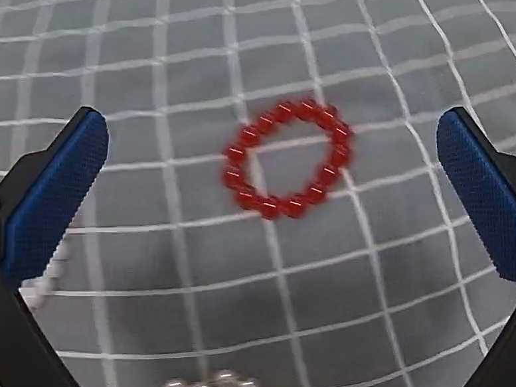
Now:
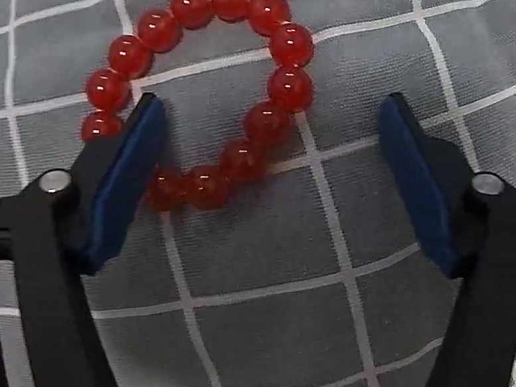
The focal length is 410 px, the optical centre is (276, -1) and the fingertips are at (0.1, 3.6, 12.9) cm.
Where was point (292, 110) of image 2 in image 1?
[341, 166]
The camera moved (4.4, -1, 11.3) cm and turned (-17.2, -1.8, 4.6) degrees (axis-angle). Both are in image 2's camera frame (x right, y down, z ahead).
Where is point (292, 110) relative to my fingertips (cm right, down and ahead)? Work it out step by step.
In image 1: (341, 166)
Lens distortion: too large to triangulate
Depth: about 11.7 cm
Right of the camera = (x - centre x) * depth / focal length = (292 - 276) * 11.7 / 410 = 0.5 cm
Down from the camera = (y - centre y) * depth / focal length = (110 - (-1)) * 11.7 / 410 = 3.2 cm
Offset = (right, down, depth) - fingertips = (0.5, 3.2, 11.7) - (0.1, 3.6, 12.9) = (0.4, -0.4, -1.2) cm
If I closed now, would that point be between the fingertips? yes
